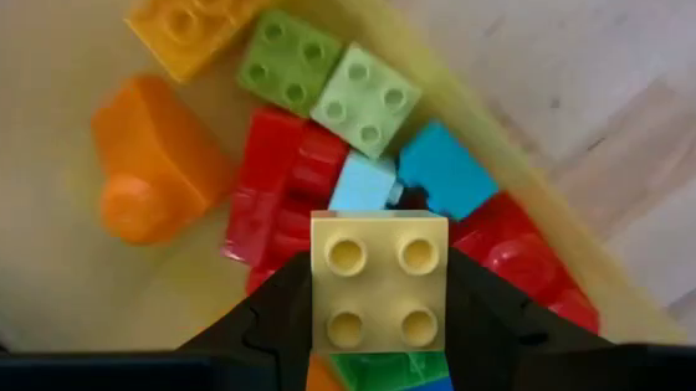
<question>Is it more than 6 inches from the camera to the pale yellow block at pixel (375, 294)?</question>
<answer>no</answer>
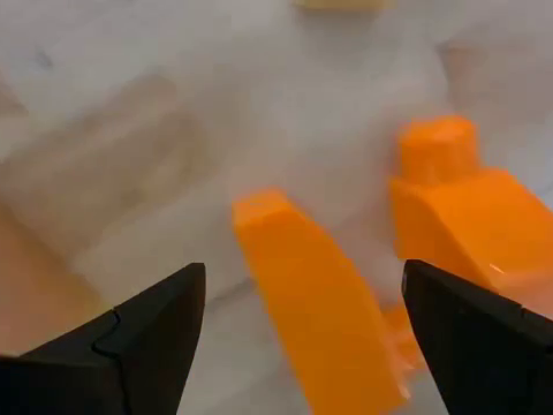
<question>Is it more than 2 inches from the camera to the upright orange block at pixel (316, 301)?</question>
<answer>yes</answer>
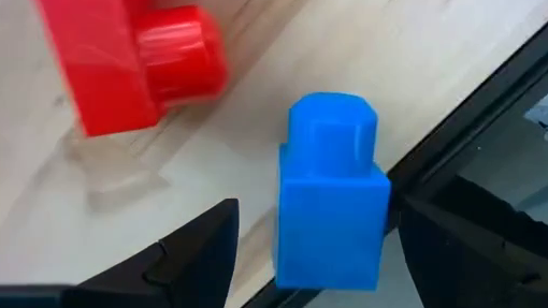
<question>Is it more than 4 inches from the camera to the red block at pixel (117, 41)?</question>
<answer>no</answer>
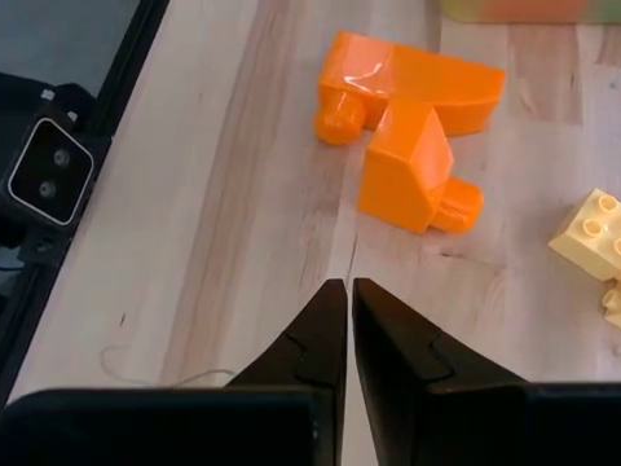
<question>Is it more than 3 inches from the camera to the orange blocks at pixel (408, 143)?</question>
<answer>yes</answer>
